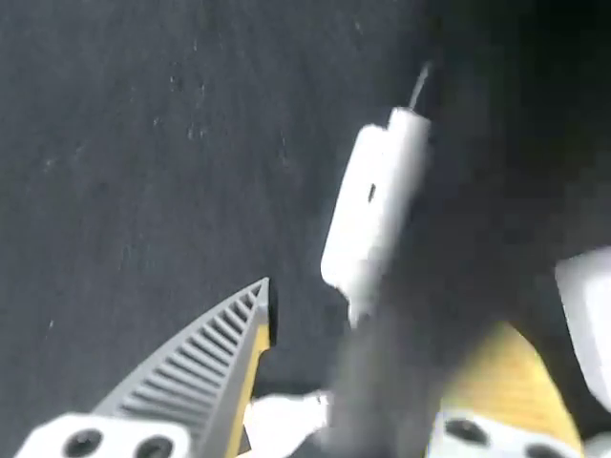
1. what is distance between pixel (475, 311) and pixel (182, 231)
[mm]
It's about 105 mm.
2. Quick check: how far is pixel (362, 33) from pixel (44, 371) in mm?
Roughly 171 mm.
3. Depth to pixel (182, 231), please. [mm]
I'd estimate 154 mm.
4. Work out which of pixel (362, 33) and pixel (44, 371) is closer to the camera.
I'd say pixel (362, 33).
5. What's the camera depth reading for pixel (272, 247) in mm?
Roughly 153 mm from the viewpoint.
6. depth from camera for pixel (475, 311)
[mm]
That's 148 mm.
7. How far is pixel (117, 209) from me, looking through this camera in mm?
Approximately 155 mm.
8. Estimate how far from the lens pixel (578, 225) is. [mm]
144 mm, roughly.
